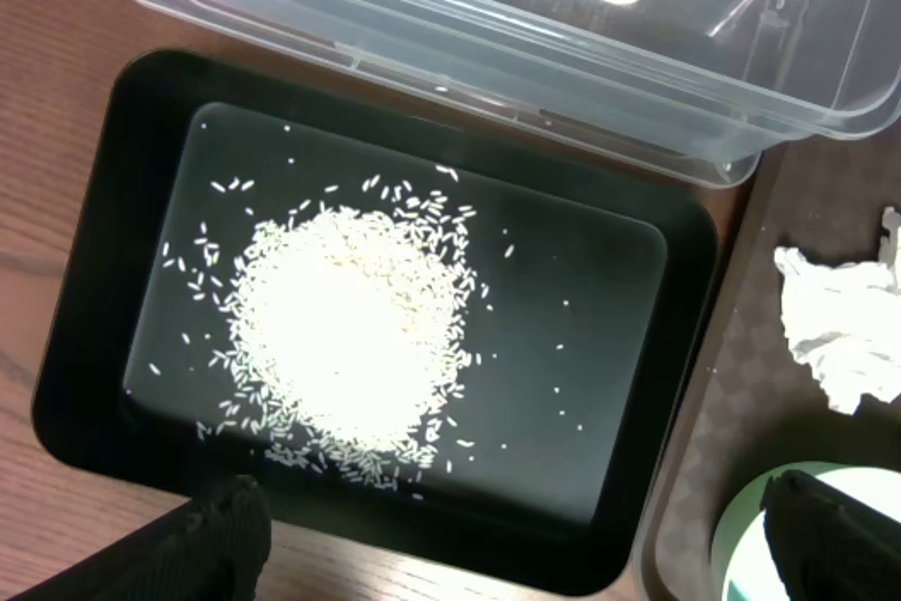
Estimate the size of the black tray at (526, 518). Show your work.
Physical span ~ 27.8 cm
Opposite edges: (74, 245), (676, 403)
Span in the image = sqrt((676 - 74)**2 + (403 - 245)**2) = 622 px
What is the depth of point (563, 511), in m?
0.28
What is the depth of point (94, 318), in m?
0.25
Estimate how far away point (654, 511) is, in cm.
28.2
